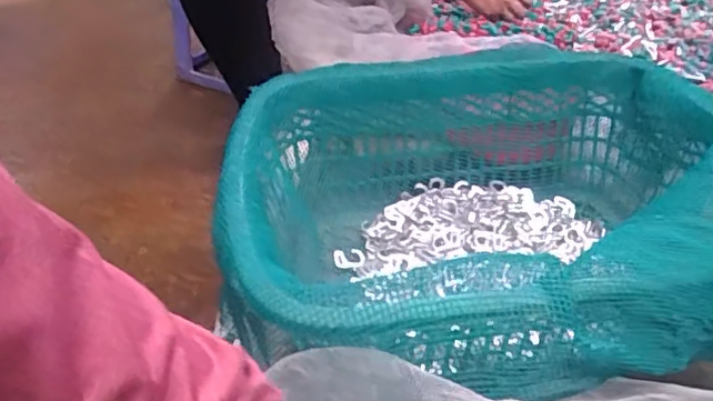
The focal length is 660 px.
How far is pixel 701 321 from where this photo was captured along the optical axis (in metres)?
0.44

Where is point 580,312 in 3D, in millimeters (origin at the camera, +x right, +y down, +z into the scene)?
(149, 74, 437)

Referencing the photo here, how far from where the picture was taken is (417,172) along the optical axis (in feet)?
2.40

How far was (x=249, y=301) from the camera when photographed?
0.46 meters

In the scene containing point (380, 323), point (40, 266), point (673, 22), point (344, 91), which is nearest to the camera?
point (40, 266)

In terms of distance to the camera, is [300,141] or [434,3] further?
[434,3]

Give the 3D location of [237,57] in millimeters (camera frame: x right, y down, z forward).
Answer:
(-173, -209, 958)

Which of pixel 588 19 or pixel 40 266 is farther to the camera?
pixel 588 19

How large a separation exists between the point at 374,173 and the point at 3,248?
529mm

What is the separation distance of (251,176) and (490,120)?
29.0 centimetres

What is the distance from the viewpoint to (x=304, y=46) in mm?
987

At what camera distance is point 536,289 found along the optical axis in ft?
1.43

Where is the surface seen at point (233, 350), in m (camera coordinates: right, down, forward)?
(-0.057, 0.070, 0.322)

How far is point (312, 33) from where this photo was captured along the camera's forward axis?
3.196ft

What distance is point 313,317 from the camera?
429mm

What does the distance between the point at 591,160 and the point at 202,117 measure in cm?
76.4

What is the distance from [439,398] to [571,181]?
1.370 ft

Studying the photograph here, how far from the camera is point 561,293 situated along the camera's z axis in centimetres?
43.4

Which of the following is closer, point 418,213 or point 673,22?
point 418,213

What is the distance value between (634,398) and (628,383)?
30mm

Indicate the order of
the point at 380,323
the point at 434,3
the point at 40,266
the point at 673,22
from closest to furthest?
the point at 40,266, the point at 380,323, the point at 673,22, the point at 434,3

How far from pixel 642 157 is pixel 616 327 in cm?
33.8

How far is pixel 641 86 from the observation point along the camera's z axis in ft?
2.22
